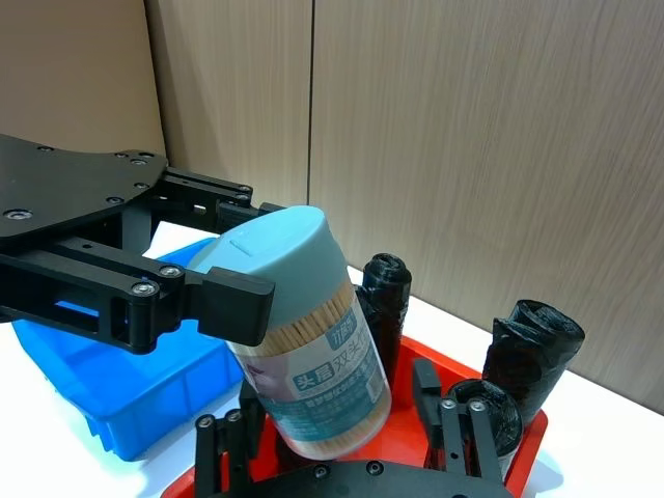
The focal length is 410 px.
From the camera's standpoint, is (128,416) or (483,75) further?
(483,75)

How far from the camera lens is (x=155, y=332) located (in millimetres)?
101

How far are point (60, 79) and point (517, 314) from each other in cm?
76.0

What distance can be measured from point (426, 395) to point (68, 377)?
0.305 m

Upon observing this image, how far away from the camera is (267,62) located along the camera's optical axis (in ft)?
1.958

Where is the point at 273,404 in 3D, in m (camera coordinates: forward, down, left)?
(0.136, 0.052, 0.019)

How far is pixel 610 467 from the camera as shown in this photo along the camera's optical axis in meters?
0.361

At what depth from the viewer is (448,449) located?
0.121m

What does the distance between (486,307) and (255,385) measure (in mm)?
429

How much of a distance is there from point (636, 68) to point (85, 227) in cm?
41.3

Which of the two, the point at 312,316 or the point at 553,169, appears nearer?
the point at 312,316

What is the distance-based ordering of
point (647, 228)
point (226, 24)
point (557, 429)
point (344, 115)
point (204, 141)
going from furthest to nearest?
point (204, 141), point (226, 24), point (344, 115), point (557, 429), point (647, 228)

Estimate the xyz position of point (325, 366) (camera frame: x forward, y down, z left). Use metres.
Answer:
(0.127, 0.037, 0.002)

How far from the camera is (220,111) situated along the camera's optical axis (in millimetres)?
706

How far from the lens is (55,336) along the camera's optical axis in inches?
16.11

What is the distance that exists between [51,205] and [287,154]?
541 mm

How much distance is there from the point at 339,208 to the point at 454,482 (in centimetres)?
51.4

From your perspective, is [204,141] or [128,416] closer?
[128,416]

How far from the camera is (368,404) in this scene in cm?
14.1

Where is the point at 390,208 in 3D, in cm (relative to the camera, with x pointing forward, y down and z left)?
(54.2, -5.5, -8.0)

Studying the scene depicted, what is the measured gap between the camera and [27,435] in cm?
35.5

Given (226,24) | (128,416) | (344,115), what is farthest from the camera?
(226,24)

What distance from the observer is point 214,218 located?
0.549ft
